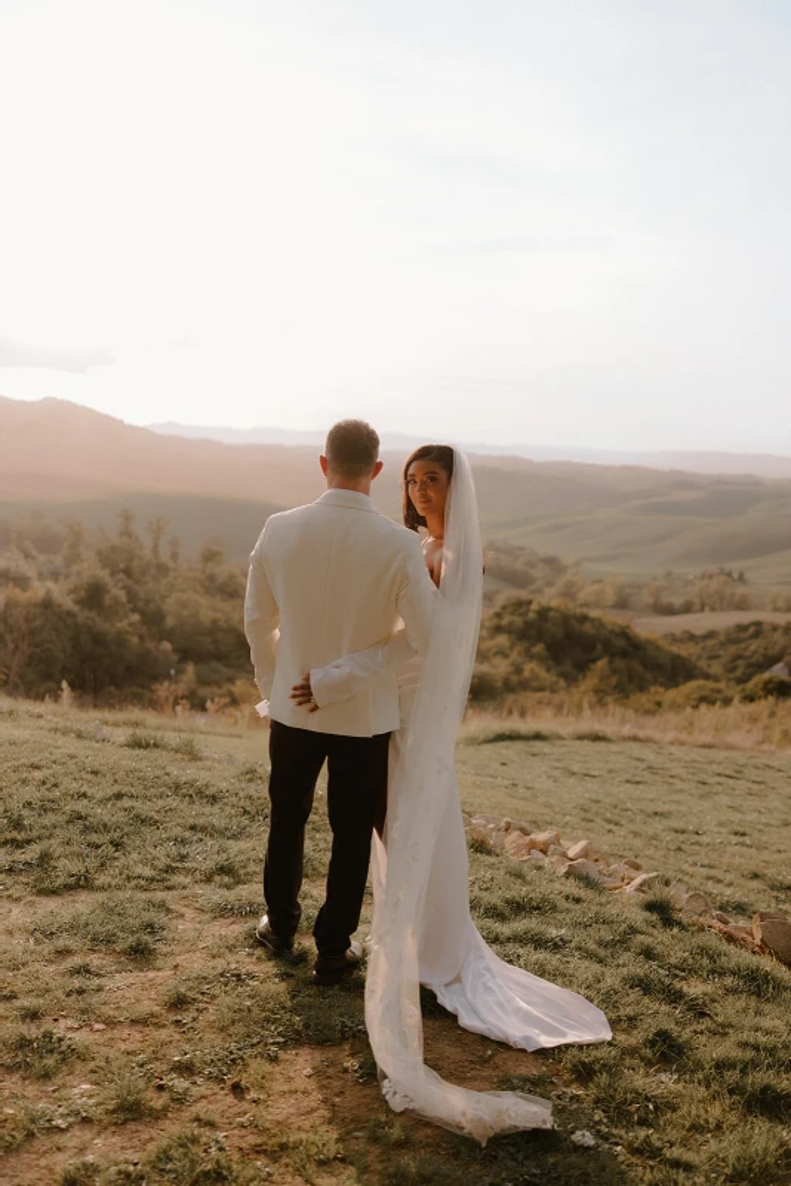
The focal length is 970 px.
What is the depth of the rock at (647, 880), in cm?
638.7
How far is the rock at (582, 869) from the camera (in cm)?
651.2
